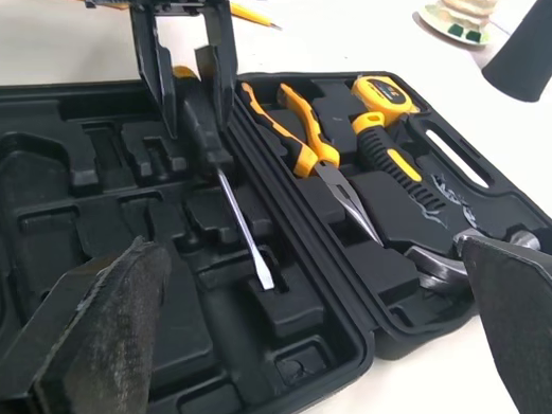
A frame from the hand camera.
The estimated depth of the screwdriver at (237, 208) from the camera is 23.6 cm.
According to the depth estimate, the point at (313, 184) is 25.6 cm from the camera.
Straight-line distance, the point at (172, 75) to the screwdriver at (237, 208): 9.4 cm.
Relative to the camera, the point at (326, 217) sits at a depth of 24.7 cm.
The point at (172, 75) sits 25.7 cm from the camera.
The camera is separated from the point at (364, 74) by 37.4 cm.
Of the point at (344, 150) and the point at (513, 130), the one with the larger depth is the point at (513, 130).
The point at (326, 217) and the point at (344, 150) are 7.1 cm apart.
